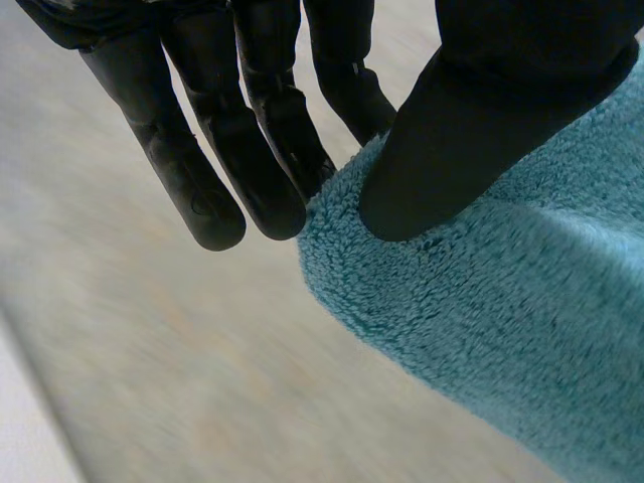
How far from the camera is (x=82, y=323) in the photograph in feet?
2.048

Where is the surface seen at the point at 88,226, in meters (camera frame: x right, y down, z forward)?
(-0.403, -0.031, 0.673)

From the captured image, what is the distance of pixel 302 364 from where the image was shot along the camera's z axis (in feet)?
1.885

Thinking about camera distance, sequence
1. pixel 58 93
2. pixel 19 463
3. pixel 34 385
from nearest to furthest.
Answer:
pixel 19 463
pixel 34 385
pixel 58 93

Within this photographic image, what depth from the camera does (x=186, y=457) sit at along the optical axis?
0.553 m

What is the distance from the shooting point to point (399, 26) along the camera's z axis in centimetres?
73.1

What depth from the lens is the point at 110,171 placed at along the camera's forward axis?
2.298 feet

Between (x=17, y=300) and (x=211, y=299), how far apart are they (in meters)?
0.333

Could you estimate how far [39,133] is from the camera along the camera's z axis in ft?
2.420

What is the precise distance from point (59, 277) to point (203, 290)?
25.2cm

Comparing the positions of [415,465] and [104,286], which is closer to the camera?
[415,465]

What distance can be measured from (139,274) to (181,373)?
17.7 centimetres

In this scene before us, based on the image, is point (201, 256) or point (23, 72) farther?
point (23, 72)

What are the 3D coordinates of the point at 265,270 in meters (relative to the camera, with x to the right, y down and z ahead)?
(-0.091, 0.040, 0.621)

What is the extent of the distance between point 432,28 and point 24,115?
790 millimetres

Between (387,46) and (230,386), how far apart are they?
2.104 feet

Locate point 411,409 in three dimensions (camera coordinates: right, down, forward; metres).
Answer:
(0.121, 0.227, 0.543)

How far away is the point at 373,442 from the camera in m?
0.536

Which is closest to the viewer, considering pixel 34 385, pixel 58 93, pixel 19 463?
pixel 19 463

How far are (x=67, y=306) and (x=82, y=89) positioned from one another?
42.6cm

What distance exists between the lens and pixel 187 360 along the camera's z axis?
0.592 meters

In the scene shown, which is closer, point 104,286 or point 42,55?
point 104,286

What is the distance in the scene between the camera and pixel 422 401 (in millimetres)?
544
